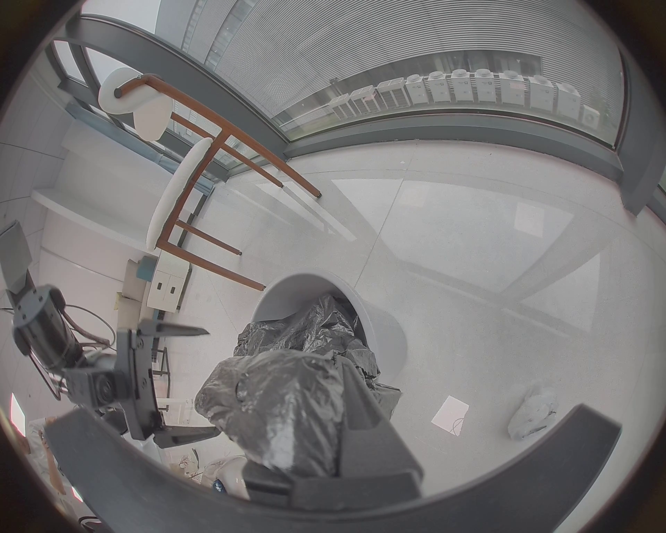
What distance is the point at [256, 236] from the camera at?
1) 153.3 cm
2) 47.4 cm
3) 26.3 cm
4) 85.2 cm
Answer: 4
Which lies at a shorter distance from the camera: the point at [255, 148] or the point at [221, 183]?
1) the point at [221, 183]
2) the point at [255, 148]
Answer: 2
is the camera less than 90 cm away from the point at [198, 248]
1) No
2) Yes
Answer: 1
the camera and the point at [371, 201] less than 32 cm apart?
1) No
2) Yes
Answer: 1
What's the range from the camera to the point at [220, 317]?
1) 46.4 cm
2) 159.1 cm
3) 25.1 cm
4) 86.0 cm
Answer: 4
